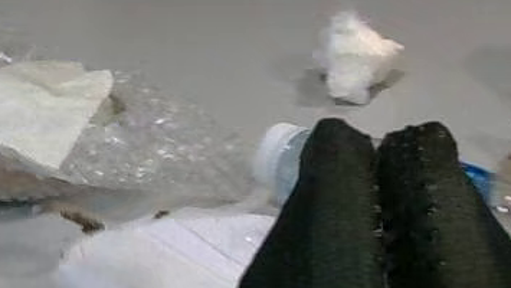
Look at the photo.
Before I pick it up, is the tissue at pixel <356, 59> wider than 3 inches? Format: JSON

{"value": false}

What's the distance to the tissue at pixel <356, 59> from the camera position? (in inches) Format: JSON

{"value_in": 13.1}

